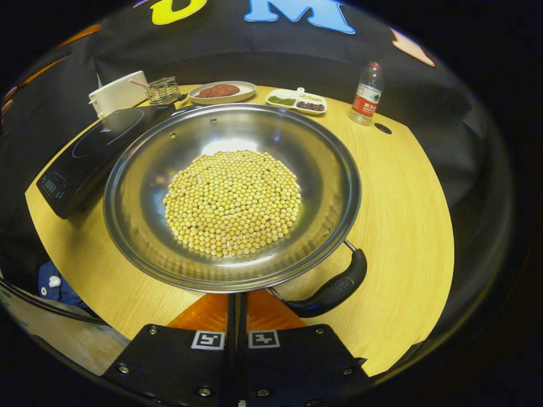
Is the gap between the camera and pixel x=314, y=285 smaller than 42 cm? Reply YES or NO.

YES

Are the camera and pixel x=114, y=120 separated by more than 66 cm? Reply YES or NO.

NO

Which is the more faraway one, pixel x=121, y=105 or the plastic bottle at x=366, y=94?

pixel x=121, y=105

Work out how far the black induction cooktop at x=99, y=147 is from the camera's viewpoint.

21.6 cm

